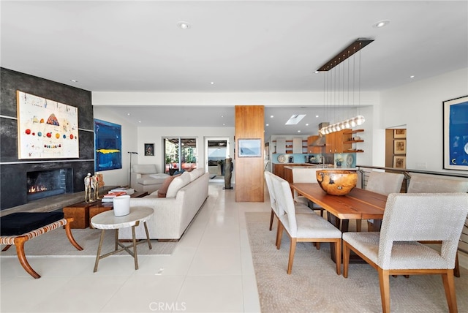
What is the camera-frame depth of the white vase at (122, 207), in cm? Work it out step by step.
Opposite edges: (121, 195), (121, 216)
Physical span across the view: about 22.5 cm
Span in pixels = 216 - 195 = 21 px
Focal length: about 200 px
Distance from the camera = focal length * physical span / span in pixels = 200 * 22.5 / 21 = 214.3 cm
